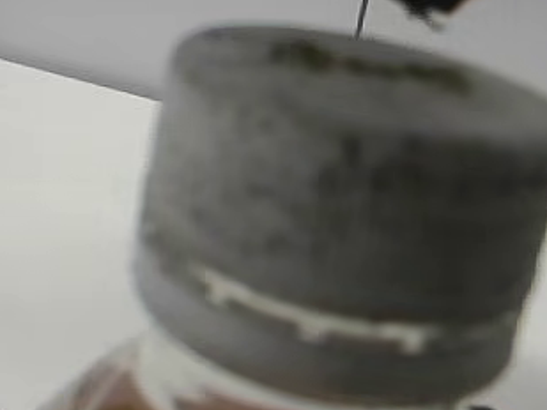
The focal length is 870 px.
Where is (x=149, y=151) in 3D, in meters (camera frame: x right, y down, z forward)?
(-0.084, -0.037, 0.588)

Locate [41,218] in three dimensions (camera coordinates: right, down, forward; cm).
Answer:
(-13.2, 0.7, 48.6)

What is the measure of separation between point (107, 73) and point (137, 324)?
382 millimetres

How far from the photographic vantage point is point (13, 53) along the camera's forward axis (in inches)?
29.93

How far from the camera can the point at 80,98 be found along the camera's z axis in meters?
0.68

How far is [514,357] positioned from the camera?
446mm

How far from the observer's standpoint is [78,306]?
1.352 feet

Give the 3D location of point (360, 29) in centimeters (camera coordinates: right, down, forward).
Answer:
(6.4, -13.2, 66.5)

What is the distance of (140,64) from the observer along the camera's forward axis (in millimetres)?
728

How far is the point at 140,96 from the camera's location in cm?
73.8

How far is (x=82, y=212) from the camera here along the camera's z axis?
0.50 meters

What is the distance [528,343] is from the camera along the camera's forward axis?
1.514 feet

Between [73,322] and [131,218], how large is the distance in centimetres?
11.8

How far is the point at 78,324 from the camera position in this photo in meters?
0.40

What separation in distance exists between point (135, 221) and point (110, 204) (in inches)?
0.94
